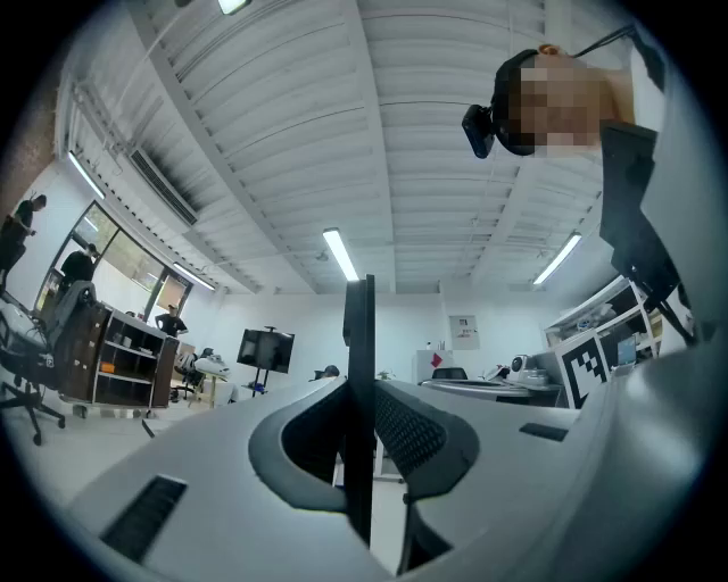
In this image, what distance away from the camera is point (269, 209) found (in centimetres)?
201.7

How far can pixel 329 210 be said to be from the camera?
79.92 inches

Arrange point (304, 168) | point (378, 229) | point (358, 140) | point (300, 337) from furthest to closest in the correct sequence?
point (300, 337)
point (378, 229)
point (304, 168)
point (358, 140)

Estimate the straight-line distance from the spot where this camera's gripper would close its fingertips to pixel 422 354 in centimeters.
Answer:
248.1

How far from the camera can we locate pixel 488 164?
133.9cm

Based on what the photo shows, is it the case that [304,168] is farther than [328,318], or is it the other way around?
[328,318]

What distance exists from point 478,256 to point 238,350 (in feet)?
18.216

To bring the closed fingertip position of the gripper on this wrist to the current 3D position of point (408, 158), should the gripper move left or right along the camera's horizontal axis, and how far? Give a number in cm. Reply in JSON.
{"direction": "right", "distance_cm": 44.7}

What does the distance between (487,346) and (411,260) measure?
6.623 feet

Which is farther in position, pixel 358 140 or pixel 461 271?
pixel 461 271

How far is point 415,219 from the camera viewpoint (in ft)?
7.025

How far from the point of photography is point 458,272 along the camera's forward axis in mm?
3050

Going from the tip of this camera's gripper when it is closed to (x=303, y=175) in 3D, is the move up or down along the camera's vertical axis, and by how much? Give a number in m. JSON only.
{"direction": "up", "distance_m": 1.286}

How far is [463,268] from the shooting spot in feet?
9.685

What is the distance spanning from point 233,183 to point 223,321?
13.246 ft

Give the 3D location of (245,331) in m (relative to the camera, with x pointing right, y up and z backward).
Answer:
(-2.870, -1.051, -3.585)

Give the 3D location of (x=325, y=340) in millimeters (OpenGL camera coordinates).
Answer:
(-779, -1076, -3365)

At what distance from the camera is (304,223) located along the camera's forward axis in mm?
2224

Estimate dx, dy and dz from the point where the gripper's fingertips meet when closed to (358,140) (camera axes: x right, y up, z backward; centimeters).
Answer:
(-5.6, 142.0, -118.1)

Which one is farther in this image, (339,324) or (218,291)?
(218,291)

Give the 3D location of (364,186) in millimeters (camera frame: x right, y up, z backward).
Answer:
(6, 1119, -1730)

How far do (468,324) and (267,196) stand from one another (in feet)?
12.057

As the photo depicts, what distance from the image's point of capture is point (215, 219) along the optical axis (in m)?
2.150

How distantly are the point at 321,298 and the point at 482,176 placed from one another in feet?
12.064

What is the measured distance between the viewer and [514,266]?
262.3 cm

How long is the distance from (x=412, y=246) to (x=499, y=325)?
2.207 meters

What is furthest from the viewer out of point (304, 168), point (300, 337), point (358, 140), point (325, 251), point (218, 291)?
point (218, 291)
